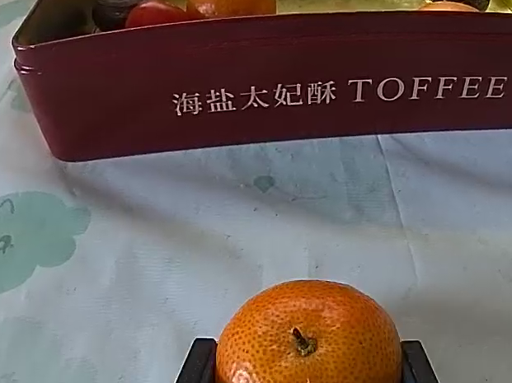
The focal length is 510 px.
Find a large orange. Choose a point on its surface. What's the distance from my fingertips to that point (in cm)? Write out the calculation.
Where the fingertips would meet: at (305, 352), depth: about 13.1 cm
Large orange: at (309, 356), depth: about 9.9 cm
Forward = object depth - fingertip depth = 9.9 - 13.1 = -3.2 cm
Right of the fingertips: about 0.1 cm
Down from the fingertips: about -0.8 cm
Straight-line distance = sqrt(forward^2 + right^2 + down^2) = sqrt((-3.2)^2 + 0.1^2 + (-0.8)^2) = 3.3 cm
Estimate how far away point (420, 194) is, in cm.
16.9
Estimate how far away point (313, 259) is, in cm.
15.2
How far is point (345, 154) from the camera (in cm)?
18.2
